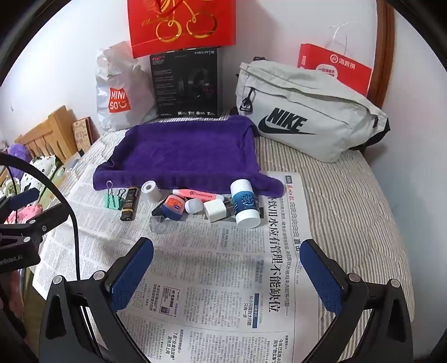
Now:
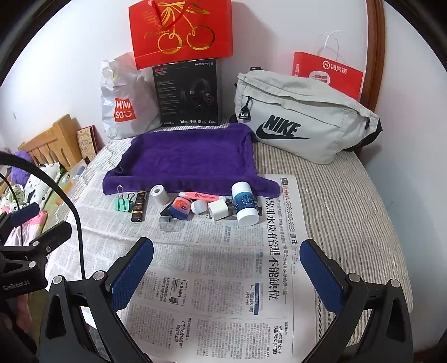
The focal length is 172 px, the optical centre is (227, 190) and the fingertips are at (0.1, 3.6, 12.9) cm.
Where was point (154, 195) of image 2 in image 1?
[145, 192]
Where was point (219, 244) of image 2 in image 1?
[215, 249]
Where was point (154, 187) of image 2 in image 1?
[146, 183]
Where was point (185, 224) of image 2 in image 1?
[178, 225]
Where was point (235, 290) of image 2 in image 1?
[232, 301]
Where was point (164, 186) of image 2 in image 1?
[157, 182]
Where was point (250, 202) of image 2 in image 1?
[251, 202]
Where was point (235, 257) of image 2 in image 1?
[233, 264]
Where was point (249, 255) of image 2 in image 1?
[248, 263]
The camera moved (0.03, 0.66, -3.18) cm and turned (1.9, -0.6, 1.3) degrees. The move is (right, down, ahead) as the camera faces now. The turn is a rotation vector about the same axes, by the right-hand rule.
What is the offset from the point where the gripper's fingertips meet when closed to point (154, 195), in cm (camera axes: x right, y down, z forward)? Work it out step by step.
Same point in image 1: (145, 192)
Lens distortion: small
With the camera's turn undone = (145, 192) rotated by (-1.9, 0.6, -1.3) degrees = (147, 200)
Disparity in x = 147 - 154 = -7 px, too small to triangulate
Depth: about 30.7 cm
Right of the camera: about -13.9 cm
Down from the camera: about 1.0 cm
From the fingertips = (right, down, depth) - fingertips = (-13.9, 1.0, 30.7) - (0.1, 3.6, 12.9) = (-14.0, -2.6, 17.8) cm
Is that point where the fingertips would close? no
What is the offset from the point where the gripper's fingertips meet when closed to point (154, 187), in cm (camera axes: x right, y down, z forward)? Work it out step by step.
Same point in image 1: (146, 183)
Lens distortion: small
With the camera's turn undone = (146, 183) rotated by (-1.9, 0.6, -1.3) degrees = (148, 191)
Disparity in x = 148 - 154 = -6 px, too small to triangulate
Depth: about 32.1 cm
Right of the camera: about -14.4 cm
Down from the camera: about -0.5 cm
From the fingertips = (right, down, depth) - fingertips = (-14.4, -0.5, 32.1) - (0.1, 3.6, 12.9) = (-14.5, -4.1, 19.2) cm
Is that point where the fingertips would close? no
